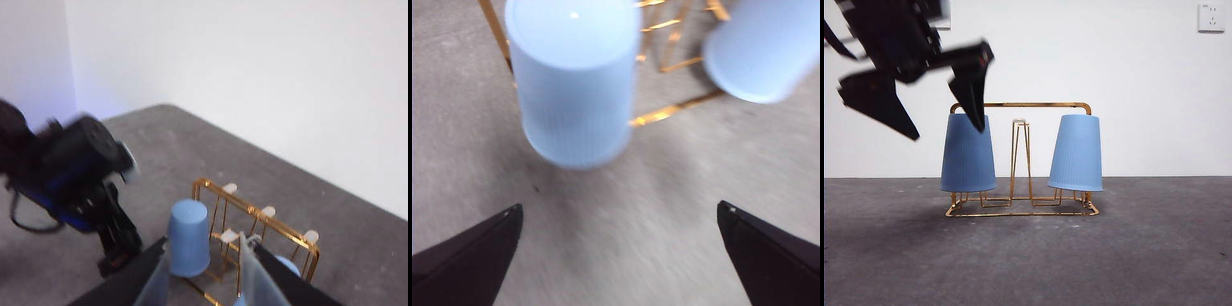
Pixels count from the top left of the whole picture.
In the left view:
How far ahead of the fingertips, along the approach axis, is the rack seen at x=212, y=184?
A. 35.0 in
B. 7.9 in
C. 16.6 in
C. 16.6 in
